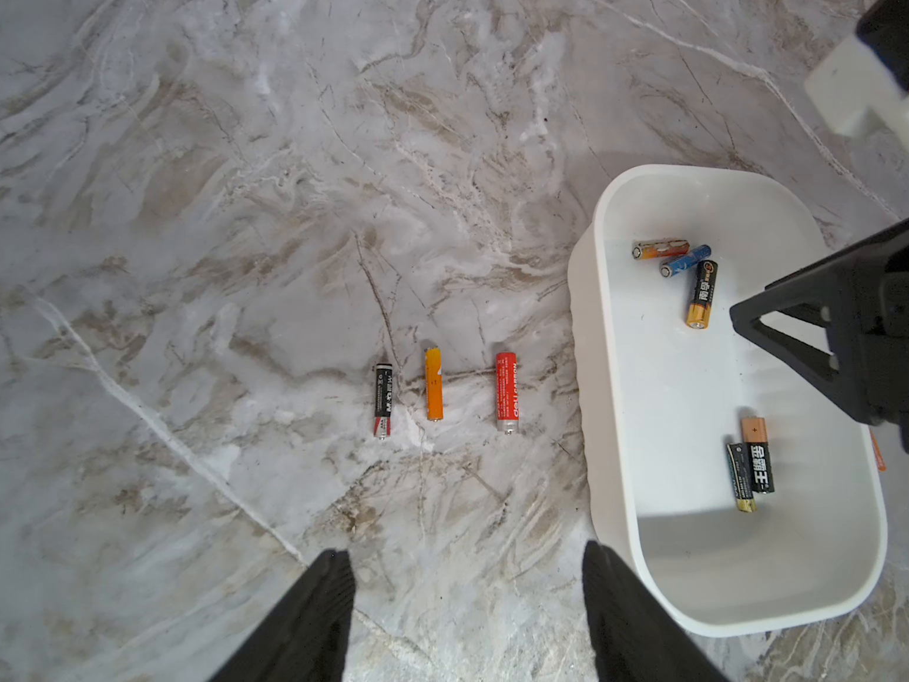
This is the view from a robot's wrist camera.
**The white storage box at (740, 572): how do the jaws need to move on all three axes to get there? Round it. Spell it out.**
Seventeen centimetres right; fifteen centimetres down; ten centimetres forward

**how far forward along the approach axis is the gold-ended black battery at (708, 268) relative to the finger tips
Round it. Spell it out.**
Twenty-three centimetres

**How deep is the red battery at (504, 362) relative to the fingertips, in the gripper's pointing direction? Round it. Spell it out.**
Sixteen centimetres

**Along the gripper's pointing direction, how far is the fingertip plane from the orange battery at (434, 381)? Round it. Spell it out.**
Fifteen centimetres

